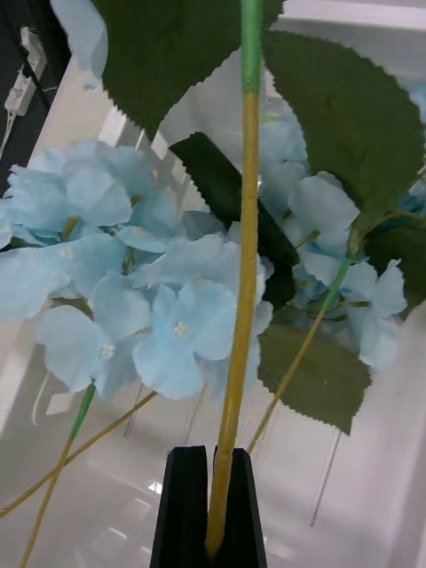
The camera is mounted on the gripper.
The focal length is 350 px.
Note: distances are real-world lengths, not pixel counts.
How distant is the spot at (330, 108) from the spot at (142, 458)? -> ~27.8 centimetres.
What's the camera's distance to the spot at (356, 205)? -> ~19.4 centimetres.
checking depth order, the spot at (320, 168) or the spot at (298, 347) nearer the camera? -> The spot at (320, 168).
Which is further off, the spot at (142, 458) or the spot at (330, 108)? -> The spot at (142, 458).
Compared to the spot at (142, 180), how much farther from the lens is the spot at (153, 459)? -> ~9.5 centimetres.
